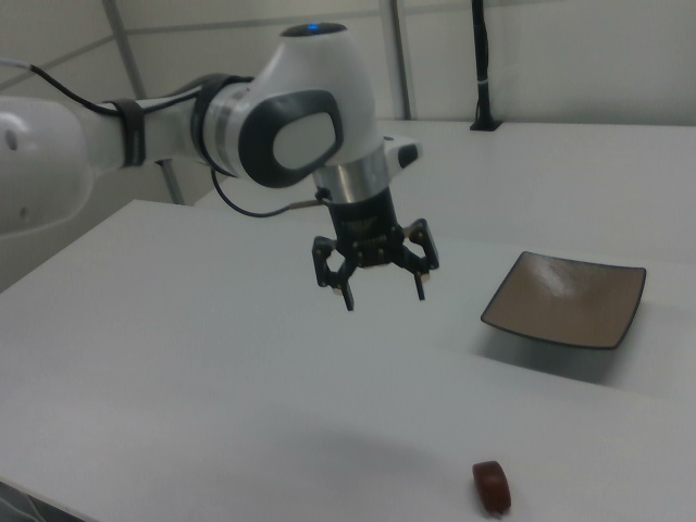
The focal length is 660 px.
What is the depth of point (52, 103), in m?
0.521
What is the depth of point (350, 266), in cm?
79.5
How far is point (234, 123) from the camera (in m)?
0.615
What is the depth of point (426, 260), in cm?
78.7
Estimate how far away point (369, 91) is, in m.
0.674
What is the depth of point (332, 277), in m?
0.819
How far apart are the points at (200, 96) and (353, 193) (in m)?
0.187
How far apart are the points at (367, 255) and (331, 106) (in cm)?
21.3
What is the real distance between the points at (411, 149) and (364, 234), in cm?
11.0
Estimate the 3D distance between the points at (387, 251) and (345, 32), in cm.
25.5
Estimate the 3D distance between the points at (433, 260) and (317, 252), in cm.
13.9
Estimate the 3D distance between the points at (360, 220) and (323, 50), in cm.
19.1
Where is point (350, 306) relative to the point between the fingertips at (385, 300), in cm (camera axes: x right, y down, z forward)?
-4.4, 0.7, -0.2
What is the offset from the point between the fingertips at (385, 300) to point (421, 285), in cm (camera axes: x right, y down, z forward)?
4.3, -2.0, -2.6
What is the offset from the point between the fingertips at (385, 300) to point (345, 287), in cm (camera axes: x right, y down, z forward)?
-5.1, -1.7, -1.7
